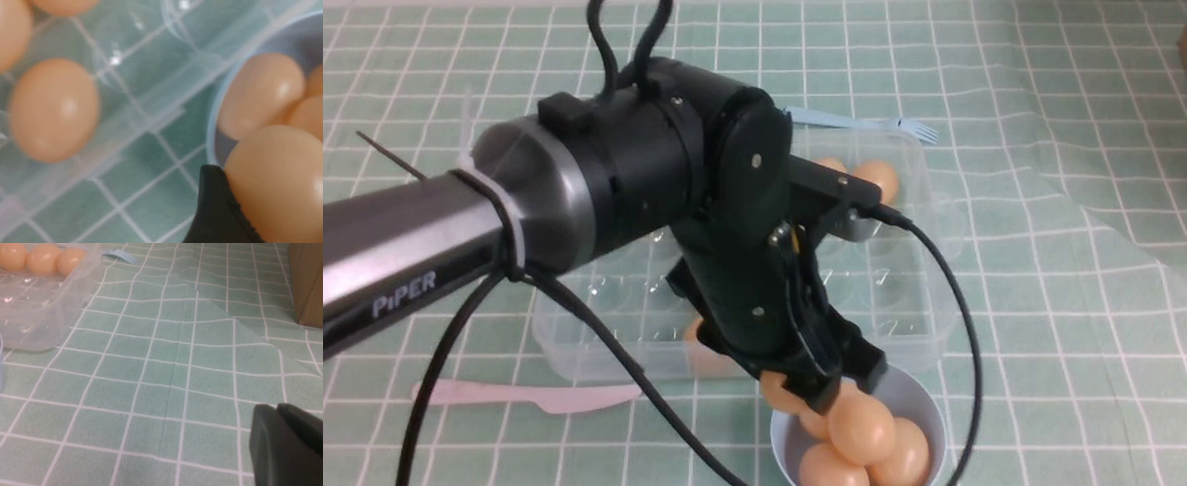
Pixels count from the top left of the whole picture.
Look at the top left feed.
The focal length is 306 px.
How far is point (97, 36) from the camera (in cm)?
17.2
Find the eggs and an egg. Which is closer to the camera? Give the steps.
Eggs: pixel (53, 109), depth ≈ 13.9 cm
Egg: pixel (283, 182), depth ≈ 10.0 cm
Compare the depths: 10.0 < 13.9
Closer: egg
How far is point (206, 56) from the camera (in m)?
0.179
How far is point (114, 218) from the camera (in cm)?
19.5
